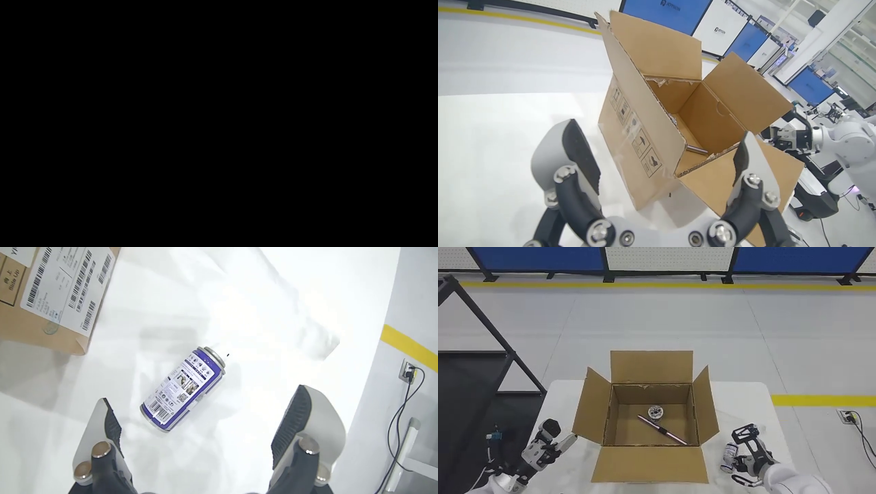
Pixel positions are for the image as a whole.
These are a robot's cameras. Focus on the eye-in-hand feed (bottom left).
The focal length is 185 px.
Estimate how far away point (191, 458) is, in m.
0.234
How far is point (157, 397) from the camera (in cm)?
18.8
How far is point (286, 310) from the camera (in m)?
0.237
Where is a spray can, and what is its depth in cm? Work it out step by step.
Location: (183, 388)
Edge pixels: (150, 422), (217, 354)
Span in the image = √((217 − 150)² + (422 − 354)²) = 95 px
Real span ≈ 9.7 cm
Depth = focal length × real span ÷ span in the image = 185 × 9.7 ÷ 95 = 18.9 cm
